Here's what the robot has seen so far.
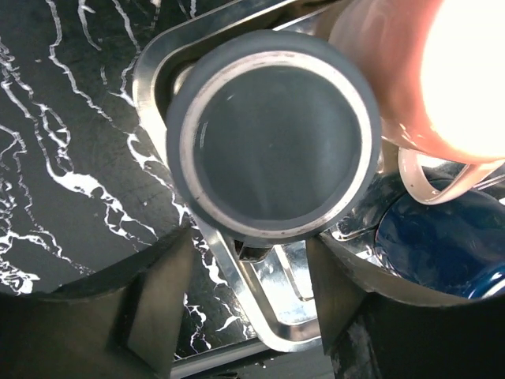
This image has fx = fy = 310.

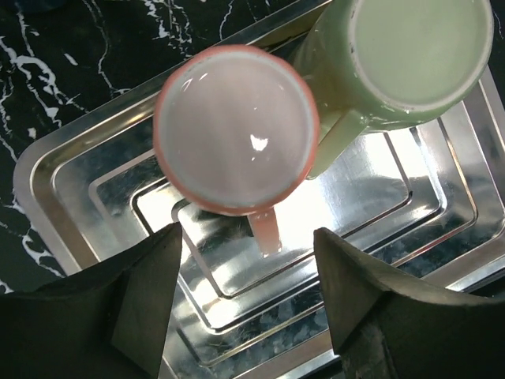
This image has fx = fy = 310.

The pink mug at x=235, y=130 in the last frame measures 8 centimeters across.
